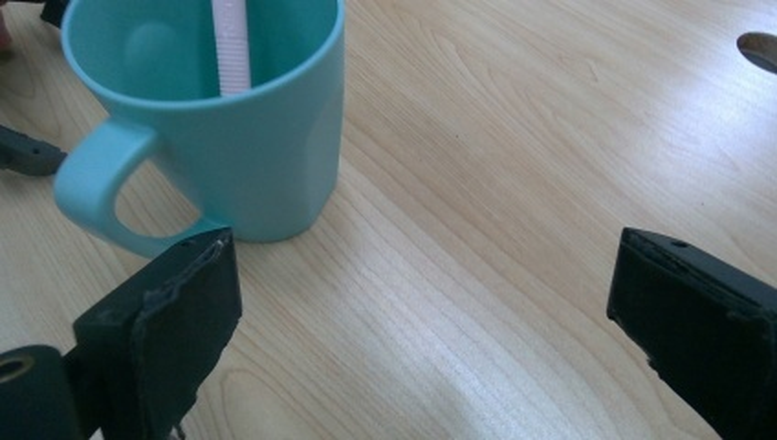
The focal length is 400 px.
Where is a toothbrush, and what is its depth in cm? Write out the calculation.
Position in the image: (229, 24)
Edges: (216, 48), (249, 45)
Apparent size = sqrt((249 - 216)^2 + (48 - 45)^2) = 33 px
Physical size ≈ 1.3 cm
Distance from the camera = focal length * physical size / apparent size = 400 * 1.3 / 33 = 15.8 cm
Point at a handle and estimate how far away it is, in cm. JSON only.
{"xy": [121, 142], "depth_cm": 11.3}
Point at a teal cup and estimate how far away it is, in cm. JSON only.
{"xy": [244, 149], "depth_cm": 12.9}
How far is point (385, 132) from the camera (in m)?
0.24
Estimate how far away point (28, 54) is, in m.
0.25
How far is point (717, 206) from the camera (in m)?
0.23
